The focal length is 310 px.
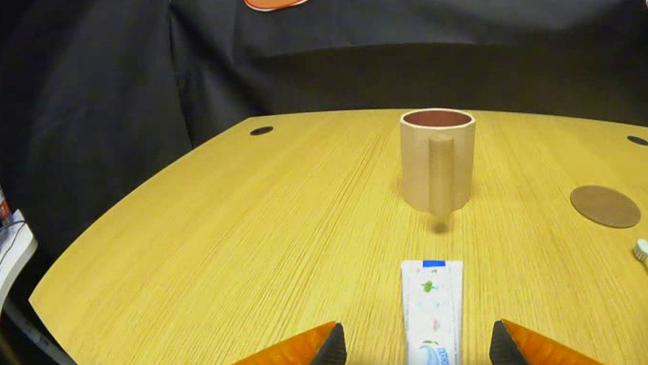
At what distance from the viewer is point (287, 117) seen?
73.4 cm

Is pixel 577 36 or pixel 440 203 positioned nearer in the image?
pixel 440 203

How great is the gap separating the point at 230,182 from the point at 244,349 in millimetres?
308

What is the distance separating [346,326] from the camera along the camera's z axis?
0.631 ft

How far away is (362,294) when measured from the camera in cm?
21.7

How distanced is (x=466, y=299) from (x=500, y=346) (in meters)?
0.085

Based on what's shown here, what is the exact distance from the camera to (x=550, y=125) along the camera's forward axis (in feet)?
1.506

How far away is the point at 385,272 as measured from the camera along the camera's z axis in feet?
0.765

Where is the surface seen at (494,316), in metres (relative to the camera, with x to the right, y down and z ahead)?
(0.112, 0.106, 0.166)

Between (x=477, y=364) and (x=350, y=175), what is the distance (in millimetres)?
307

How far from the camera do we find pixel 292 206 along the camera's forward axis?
0.357 metres

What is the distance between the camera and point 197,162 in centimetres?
57.6

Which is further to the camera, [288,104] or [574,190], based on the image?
[288,104]

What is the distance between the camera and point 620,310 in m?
0.122

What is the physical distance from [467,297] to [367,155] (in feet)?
1.012

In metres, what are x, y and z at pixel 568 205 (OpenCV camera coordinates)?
(0.262, 0.025, 0.250)

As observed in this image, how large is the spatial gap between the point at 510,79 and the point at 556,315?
564mm

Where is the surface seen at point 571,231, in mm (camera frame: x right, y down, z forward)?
(233, 51, 215)

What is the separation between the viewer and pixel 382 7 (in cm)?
55.2

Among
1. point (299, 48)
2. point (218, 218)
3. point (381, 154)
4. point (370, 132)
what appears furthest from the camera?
point (299, 48)

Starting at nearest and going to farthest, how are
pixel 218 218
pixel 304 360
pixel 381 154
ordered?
pixel 304 360 → pixel 218 218 → pixel 381 154

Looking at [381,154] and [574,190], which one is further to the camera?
[381,154]

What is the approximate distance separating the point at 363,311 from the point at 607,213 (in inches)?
11.19
